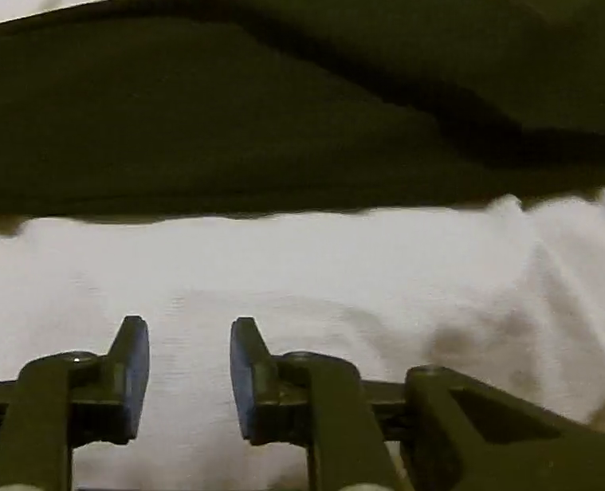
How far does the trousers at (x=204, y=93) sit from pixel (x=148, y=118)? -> 1.2 inches
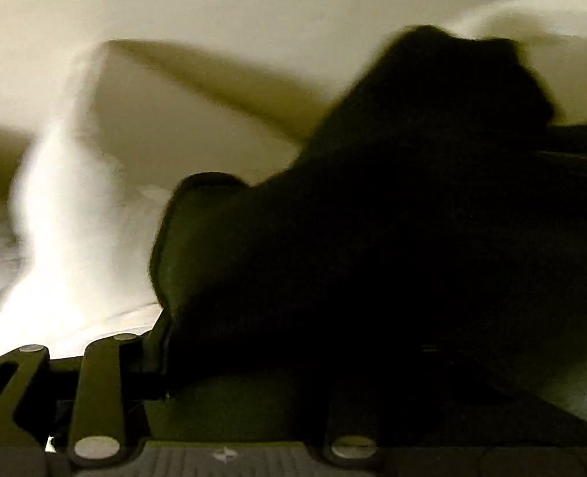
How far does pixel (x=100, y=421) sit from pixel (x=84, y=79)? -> 15.2 inches
